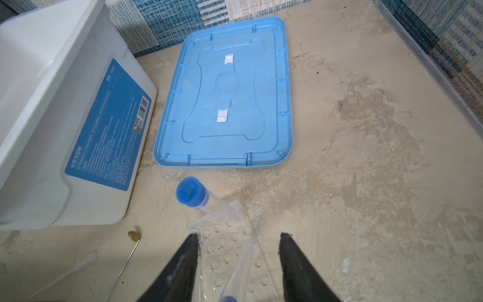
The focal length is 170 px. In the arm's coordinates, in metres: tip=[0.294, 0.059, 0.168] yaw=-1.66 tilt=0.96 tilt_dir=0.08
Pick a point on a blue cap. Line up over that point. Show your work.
Blue cap: pixel (190, 190)
Where the gripper would land: (264, 243)
Gap right in the image ≈ -0.027 m
Gap up in the image ≈ 0.029 m
Image right, in the arm's axes = (cos(yaw), sin(yaw)) = (cos(-1.66), sin(-1.66)) = (-0.089, -0.996)
Image up, in the arm's axes = (-sin(yaw), cos(yaw)) = (0.996, -0.089)
Move = gap right · image right + gap up · image up = -0.027 · (-0.089, -0.996) + 0.029 · (0.996, -0.089) = (0.031, 0.024) m
Target = tip + move = (0.294, 0.059) + (0.031, 0.024) = (0.325, 0.083) m
Length of the move = √(0.031² + 0.024²) = 0.039 m
Lined up to begin with (within 0.02 m)? 0.039 ≥ 0.02, so no
